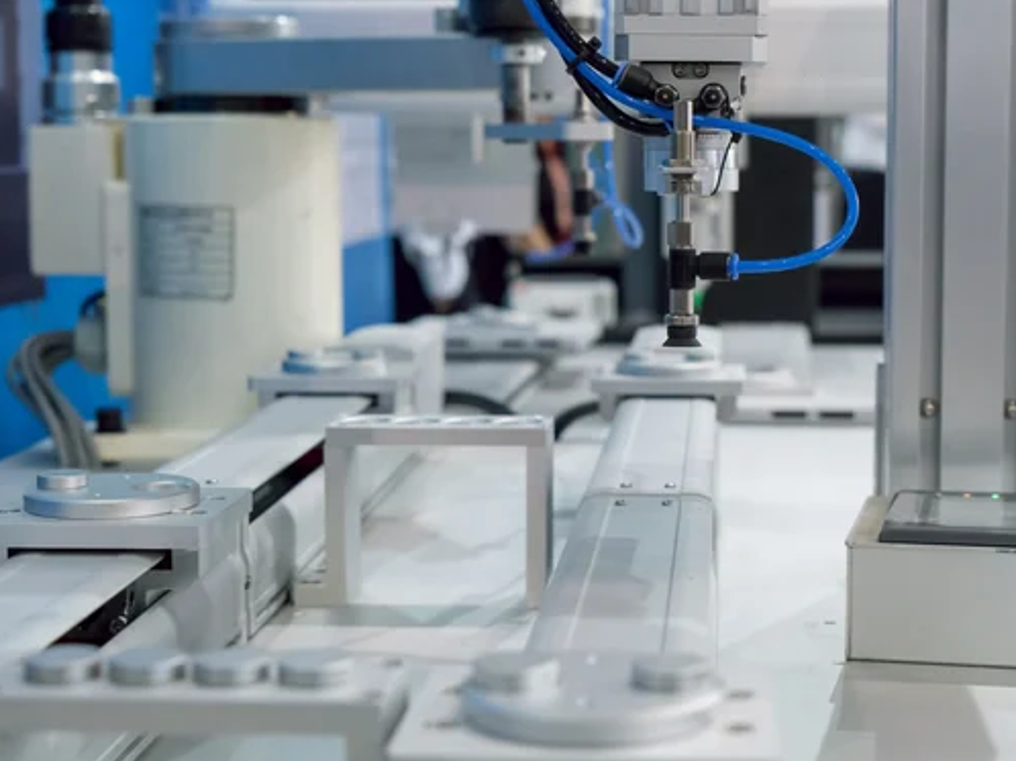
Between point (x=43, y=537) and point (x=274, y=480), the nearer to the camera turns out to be point (x=43, y=537).
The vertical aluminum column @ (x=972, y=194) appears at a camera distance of 1.8 metres.
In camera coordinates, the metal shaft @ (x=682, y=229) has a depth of 1.6 metres.
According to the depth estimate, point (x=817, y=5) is 2.4 metres from the camera.
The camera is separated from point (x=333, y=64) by 2.2 metres.
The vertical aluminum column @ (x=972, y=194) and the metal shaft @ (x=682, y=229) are 0.3 metres apart.
